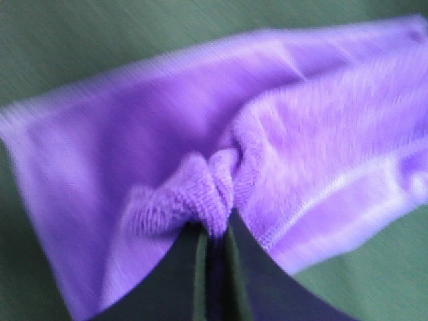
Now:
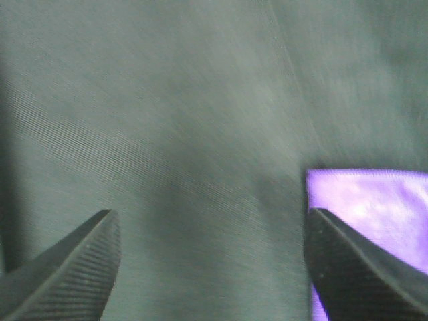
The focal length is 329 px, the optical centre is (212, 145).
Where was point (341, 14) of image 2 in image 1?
out of view
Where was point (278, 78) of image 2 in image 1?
out of view
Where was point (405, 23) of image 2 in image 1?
out of view
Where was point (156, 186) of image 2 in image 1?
out of view
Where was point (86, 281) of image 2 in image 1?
on the gripper
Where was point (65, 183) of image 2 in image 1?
out of view
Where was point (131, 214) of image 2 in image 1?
out of view
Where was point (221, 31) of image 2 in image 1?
out of view
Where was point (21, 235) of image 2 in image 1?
out of view
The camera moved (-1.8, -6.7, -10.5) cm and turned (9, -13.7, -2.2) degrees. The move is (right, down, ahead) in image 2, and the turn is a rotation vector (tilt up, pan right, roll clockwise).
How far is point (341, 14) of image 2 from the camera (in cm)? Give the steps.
Same point in image 1: out of view, so can't triangulate
Depth ~ 37.5 cm
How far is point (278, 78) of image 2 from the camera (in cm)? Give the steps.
Same point in image 1: out of view, so can't triangulate
Depth ~ 34.9 cm
